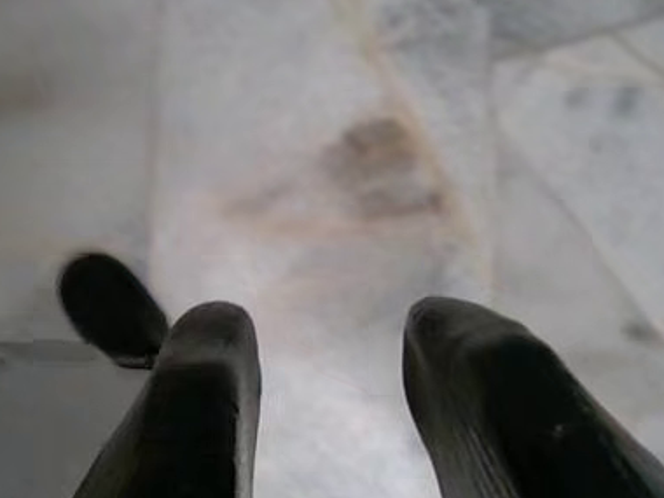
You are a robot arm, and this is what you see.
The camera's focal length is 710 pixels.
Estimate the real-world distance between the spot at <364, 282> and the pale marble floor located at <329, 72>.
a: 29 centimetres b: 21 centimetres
b: 21 centimetres
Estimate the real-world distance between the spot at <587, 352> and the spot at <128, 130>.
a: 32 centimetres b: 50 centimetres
b: 50 centimetres
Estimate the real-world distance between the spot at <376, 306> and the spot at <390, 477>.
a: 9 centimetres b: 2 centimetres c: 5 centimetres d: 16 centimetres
d: 16 centimetres
